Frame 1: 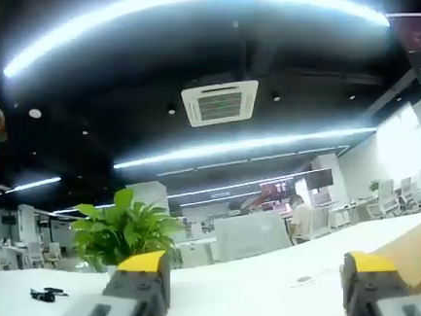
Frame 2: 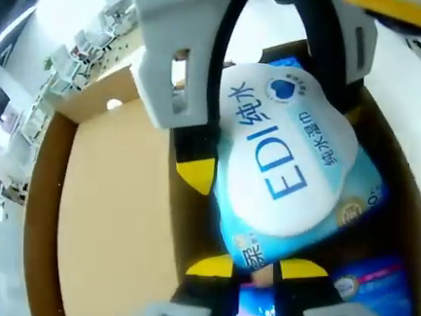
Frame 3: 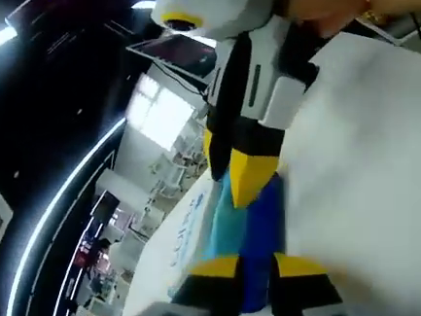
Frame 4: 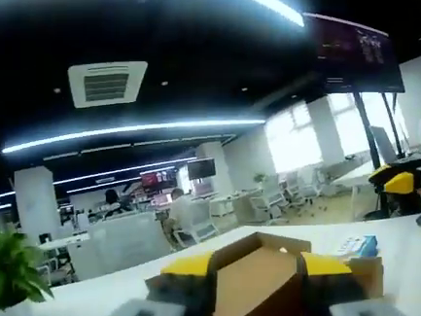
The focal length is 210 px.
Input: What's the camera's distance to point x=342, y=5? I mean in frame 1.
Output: 120cm
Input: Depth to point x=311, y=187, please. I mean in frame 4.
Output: 361cm
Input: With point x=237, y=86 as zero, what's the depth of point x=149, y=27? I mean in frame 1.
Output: -69cm
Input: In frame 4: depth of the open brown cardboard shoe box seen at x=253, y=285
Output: 31cm
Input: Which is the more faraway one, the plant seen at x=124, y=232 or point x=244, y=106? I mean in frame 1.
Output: Point x=244, y=106
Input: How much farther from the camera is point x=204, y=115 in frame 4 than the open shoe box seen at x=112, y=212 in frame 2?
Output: 430cm
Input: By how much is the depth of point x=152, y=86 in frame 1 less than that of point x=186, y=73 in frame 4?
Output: 40cm
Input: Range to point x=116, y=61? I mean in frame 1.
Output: 191cm
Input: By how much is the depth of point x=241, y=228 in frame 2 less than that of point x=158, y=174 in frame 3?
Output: 316cm
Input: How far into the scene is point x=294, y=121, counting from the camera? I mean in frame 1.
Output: 370cm
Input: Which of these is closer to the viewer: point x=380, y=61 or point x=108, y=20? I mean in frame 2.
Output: Point x=380, y=61
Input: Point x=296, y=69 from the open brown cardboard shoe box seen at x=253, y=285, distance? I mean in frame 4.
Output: 378cm
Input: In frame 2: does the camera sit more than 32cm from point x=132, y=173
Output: No
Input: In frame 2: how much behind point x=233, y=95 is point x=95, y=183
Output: 7cm
